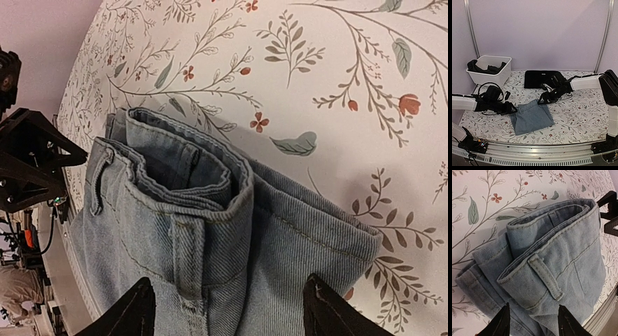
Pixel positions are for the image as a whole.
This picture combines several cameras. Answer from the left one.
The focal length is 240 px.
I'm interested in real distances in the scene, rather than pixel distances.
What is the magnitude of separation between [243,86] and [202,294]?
0.126 m

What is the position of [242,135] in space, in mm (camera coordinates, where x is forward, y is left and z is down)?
(151, -11, -20)

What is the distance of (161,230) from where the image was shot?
102 millimetres

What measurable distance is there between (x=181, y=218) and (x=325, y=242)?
0.207 feet

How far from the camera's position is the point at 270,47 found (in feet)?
0.460

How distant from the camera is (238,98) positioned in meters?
0.155

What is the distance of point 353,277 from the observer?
0.296ft

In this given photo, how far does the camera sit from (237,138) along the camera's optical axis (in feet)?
0.506

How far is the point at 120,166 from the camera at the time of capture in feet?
0.516

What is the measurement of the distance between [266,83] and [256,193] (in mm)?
69

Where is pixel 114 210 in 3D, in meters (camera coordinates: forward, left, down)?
(0.159, 0.081, 0.032)

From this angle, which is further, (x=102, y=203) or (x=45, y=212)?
(x=45, y=212)

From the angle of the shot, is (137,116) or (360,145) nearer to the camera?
(360,145)

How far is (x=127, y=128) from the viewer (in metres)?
0.180

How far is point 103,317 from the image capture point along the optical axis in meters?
0.060

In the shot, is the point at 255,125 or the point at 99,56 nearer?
the point at 255,125

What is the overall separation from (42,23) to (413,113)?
2.120 ft
